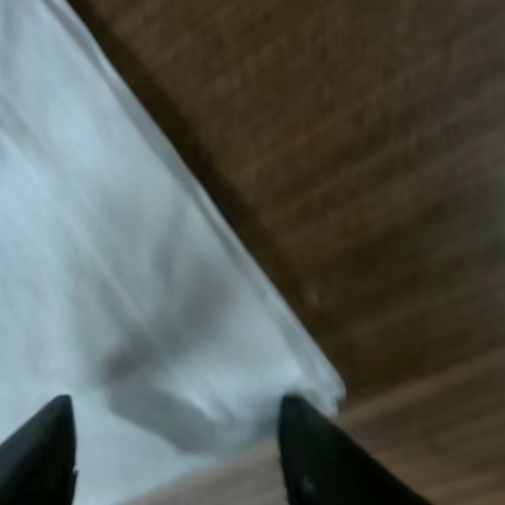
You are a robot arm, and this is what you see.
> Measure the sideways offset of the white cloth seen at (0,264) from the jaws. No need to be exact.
4 cm left.
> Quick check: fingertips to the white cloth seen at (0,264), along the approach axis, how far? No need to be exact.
2 cm.
